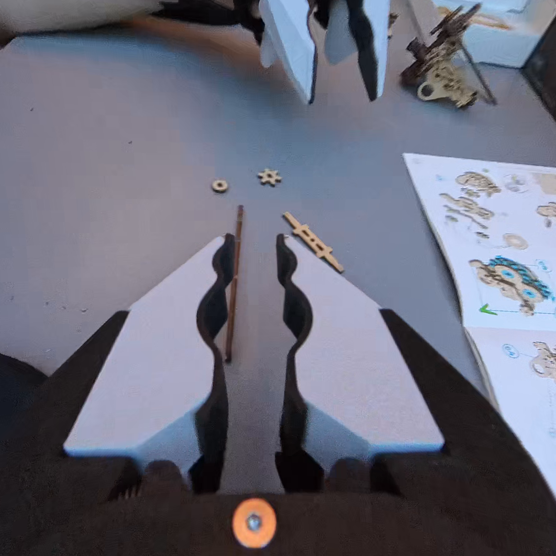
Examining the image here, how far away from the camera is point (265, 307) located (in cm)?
19.5

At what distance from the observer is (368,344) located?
86mm

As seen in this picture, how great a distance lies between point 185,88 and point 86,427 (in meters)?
0.304

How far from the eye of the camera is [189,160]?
0.821 ft

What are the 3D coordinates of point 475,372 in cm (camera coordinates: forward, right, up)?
(19.3, 10.0, -4.7)

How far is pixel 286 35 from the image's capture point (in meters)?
0.203

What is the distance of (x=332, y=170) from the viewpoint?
267mm

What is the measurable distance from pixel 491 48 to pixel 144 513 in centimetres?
50.2

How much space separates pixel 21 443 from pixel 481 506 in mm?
76

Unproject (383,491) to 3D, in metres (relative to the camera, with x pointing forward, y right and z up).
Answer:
(0.065, 0.018, -0.036)

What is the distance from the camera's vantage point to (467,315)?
0.208m

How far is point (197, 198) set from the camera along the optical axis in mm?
232

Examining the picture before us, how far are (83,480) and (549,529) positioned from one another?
7.1 centimetres

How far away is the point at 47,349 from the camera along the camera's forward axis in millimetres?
164
